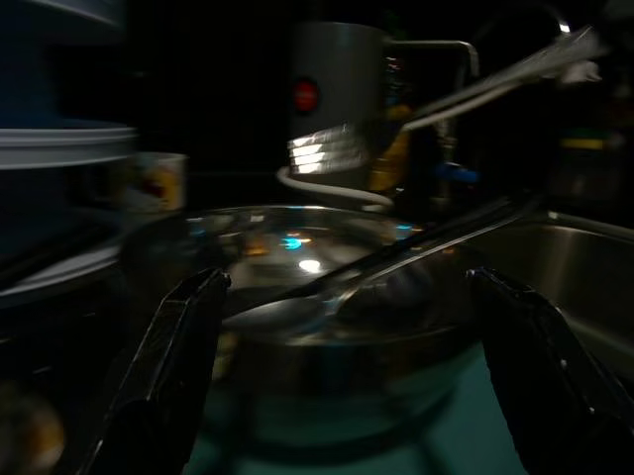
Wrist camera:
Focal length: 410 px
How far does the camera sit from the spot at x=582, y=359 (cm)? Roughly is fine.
7 centimetres

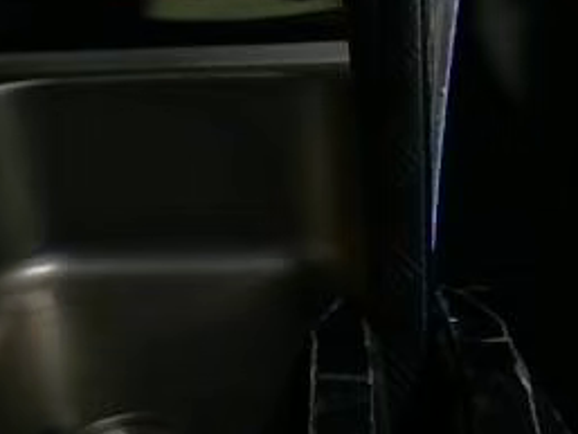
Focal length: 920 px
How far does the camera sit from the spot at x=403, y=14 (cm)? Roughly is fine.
10 centimetres

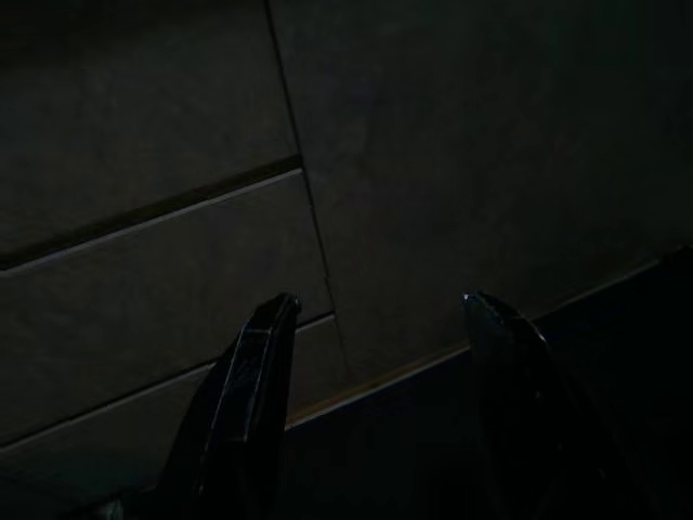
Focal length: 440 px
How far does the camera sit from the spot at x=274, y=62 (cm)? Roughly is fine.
37 centimetres

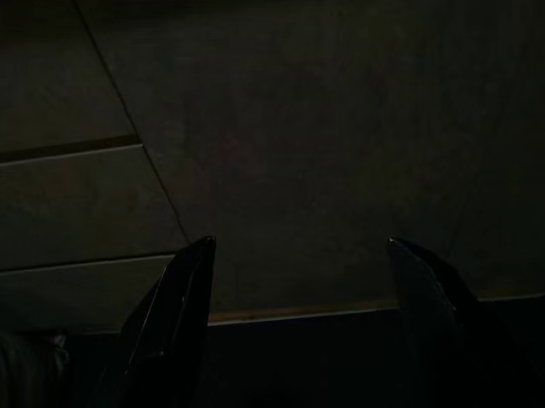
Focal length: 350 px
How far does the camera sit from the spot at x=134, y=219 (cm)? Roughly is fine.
61 centimetres

